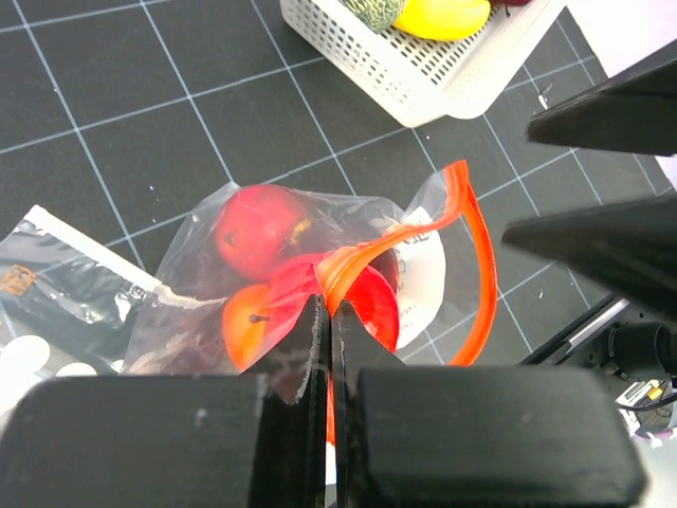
Query: Let me check the distance from the surface at (154, 449) to the surface at (148, 200). (in centimeters) Reply in plain English.
Result: ~37.7 centimeters
Query: How far is the surface at (46, 187) located from the surface at (43, 75), in centimeters? Reply in plain English.
Result: About 10.6 centimeters, straight-line.
Query: Of the surface at (157, 321) and the surface at (154, 449), which lies nearer to the camera? Reply in plain English.
Result: The surface at (154, 449) is closer to the camera.
Query: Distance of the surface at (348, 346) relative to the surface at (207, 149), in centimeters? Reply in plain English.
Result: Just about 35.0 centimeters.
